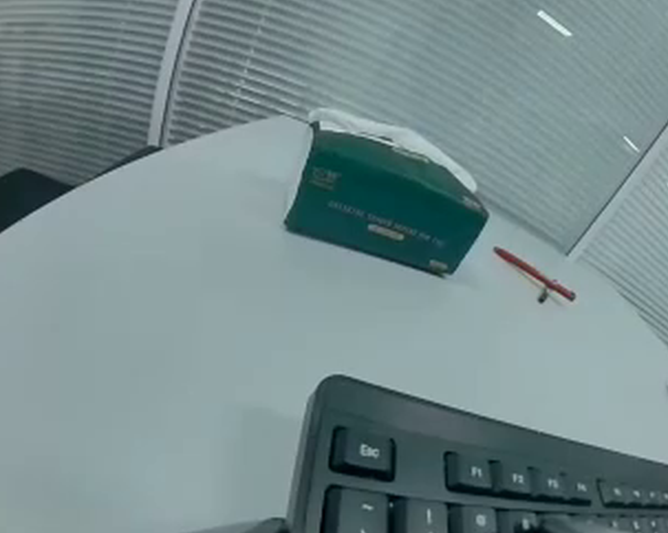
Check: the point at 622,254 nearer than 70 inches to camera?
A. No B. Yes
B

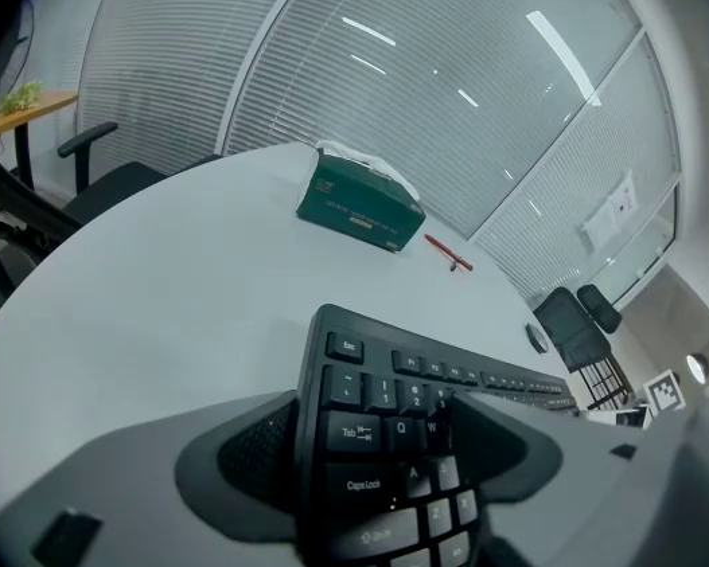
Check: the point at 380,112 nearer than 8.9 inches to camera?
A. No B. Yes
A

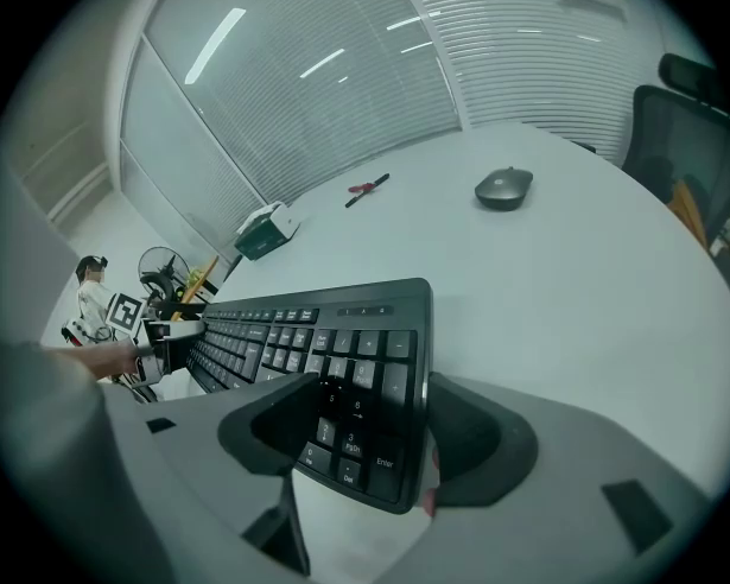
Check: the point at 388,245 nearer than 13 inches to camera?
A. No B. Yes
B

